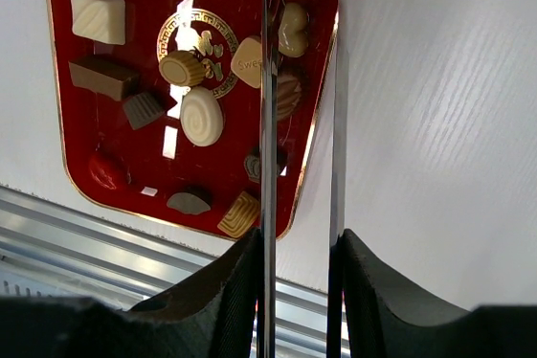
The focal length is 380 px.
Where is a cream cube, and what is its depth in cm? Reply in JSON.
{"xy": [99, 14], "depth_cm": 21.6}
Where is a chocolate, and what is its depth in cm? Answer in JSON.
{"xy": [97, 75], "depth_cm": 22.7}
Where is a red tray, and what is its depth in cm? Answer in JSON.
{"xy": [94, 124], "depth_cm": 26.4}
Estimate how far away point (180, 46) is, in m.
0.232
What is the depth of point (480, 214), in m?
0.262
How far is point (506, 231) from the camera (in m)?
0.265
